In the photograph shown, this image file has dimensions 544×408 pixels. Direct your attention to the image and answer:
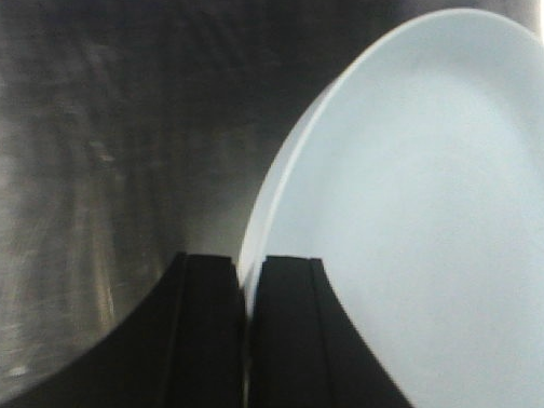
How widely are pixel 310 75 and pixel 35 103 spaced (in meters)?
0.135

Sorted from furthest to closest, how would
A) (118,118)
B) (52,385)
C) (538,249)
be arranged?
(118,118) > (538,249) > (52,385)

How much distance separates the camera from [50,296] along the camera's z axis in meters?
0.213

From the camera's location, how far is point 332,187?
0.151m

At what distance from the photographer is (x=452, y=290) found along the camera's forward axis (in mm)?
179

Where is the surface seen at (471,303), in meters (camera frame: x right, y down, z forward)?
(0.064, 0.032, 0.182)

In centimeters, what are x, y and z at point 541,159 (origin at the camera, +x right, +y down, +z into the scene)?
(9.4, -1.6, 19.6)

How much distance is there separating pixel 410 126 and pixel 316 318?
92mm

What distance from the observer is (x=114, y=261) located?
226 millimetres

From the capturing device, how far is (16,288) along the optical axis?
0.208m

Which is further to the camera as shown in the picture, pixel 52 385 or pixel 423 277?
pixel 423 277

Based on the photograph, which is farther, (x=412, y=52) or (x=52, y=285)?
(x=52, y=285)

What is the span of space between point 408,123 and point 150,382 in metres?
0.121

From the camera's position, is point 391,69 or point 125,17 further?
point 125,17

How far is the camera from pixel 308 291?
99 millimetres

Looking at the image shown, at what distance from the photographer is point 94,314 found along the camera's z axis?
0.722ft

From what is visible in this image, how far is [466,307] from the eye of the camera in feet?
0.595

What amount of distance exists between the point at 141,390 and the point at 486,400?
150 mm

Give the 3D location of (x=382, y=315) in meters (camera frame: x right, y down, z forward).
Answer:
(0.032, 0.033, 0.163)

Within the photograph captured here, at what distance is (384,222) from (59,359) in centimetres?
14.0

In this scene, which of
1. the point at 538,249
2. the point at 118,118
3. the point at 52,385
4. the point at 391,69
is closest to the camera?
the point at 52,385

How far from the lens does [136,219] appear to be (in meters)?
0.232

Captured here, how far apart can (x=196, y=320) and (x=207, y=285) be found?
0.036 feet
